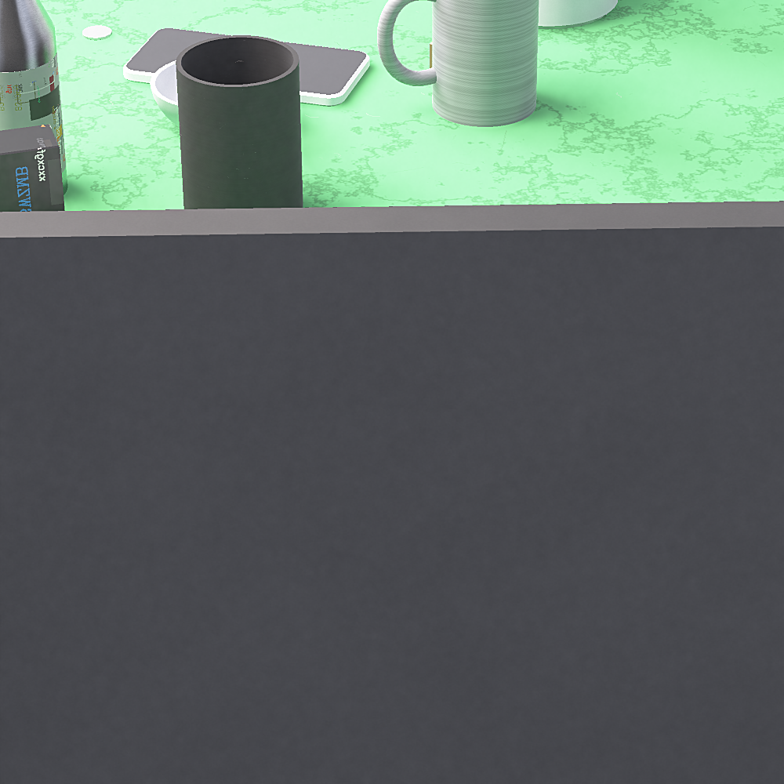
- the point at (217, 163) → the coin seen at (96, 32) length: 31 cm
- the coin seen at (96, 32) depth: 175 cm
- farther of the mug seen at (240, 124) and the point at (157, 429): The mug seen at (240, 124)
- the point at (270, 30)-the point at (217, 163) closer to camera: The point at (217, 163)
